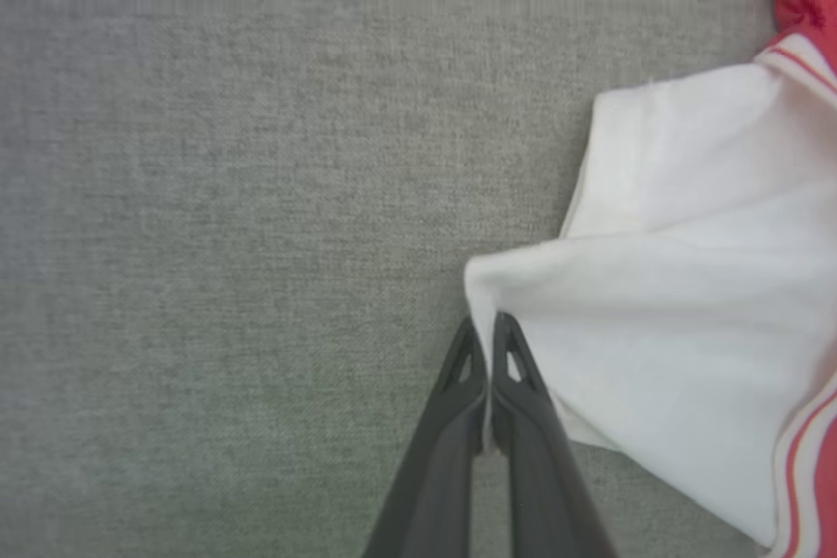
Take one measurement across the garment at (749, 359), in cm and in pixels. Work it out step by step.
True size ≈ 14.1 cm
Endpoints: (749, 64), (749, 534)
Apparent size = 534 - 64 = 470 px
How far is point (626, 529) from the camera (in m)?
0.13
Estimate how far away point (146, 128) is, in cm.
9.2
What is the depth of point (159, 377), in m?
0.10
